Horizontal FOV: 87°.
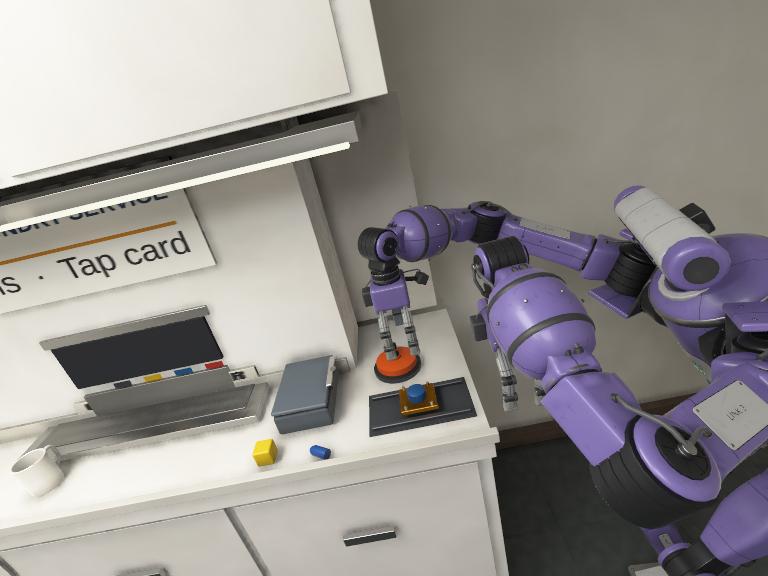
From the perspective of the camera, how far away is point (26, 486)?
1057 millimetres

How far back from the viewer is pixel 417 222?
0.878 meters

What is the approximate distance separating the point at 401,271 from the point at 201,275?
0.576 m

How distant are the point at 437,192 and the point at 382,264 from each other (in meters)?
0.713

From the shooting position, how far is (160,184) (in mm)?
799

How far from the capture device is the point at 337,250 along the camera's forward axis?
53.91 inches

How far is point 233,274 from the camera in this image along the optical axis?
3.687ft

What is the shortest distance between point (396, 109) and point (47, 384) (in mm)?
1354

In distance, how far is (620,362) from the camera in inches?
72.52

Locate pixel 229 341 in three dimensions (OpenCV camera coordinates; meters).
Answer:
(-0.461, 0.160, 1.216)

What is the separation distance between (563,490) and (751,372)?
1.420 m

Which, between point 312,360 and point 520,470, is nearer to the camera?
point 312,360

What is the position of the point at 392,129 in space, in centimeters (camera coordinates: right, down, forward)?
(2.5, -47.2, 121.2)

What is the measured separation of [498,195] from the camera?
1491 mm

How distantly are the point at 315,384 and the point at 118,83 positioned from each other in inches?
31.16

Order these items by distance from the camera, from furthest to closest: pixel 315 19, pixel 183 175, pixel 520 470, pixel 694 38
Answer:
pixel 520 470, pixel 694 38, pixel 183 175, pixel 315 19

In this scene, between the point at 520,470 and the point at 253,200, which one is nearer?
the point at 253,200

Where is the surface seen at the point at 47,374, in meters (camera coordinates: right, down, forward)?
(-1.026, 0.264, 1.242)

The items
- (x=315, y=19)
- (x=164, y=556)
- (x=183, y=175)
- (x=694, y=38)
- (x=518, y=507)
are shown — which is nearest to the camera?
(x=315, y=19)

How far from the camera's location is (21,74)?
663 mm

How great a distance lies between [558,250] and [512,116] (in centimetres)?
63.1

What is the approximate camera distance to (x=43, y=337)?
1186 mm

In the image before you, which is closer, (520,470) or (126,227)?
(126,227)
